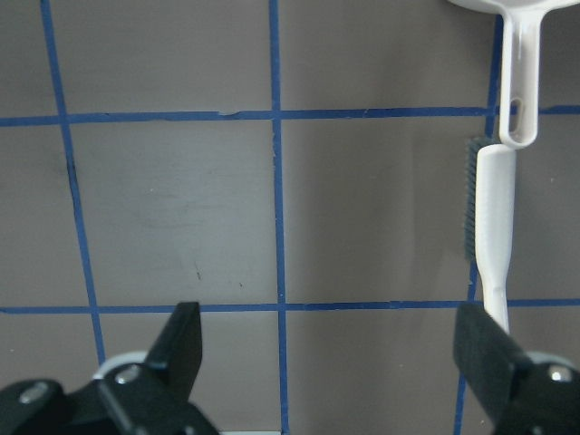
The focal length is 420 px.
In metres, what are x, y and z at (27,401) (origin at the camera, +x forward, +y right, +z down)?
(0.088, -0.056, 0.039)

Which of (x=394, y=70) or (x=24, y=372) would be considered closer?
(x=394, y=70)

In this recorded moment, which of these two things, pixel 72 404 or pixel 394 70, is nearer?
pixel 72 404

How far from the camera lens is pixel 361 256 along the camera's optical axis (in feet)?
1.654

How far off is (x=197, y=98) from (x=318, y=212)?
0.189m

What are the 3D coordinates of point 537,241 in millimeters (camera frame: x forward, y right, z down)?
(501, 292, 30)

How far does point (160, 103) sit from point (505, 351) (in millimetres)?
444

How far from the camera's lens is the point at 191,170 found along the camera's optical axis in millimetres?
485

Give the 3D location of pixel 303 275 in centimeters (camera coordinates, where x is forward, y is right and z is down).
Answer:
(50.9, 1.1, 7.2)

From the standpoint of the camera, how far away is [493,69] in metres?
0.464

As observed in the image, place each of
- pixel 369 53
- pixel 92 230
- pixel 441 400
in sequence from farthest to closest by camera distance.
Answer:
pixel 441 400 > pixel 92 230 > pixel 369 53

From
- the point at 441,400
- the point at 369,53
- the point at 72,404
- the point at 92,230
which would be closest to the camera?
the point at 72,404

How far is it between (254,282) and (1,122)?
1.120ft

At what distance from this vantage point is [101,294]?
0.515m

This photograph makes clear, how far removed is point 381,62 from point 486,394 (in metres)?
0.414

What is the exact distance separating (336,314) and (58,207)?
0.357 meters

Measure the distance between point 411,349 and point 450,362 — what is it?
0.176 ft

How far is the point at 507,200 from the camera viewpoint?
17.26 inches

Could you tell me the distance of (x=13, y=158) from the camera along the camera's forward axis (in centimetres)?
48.2

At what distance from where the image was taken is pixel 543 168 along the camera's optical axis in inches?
19.10

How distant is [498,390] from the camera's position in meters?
0.105

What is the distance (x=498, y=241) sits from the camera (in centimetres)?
44.3

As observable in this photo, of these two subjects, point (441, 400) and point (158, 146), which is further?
point (441, 400)
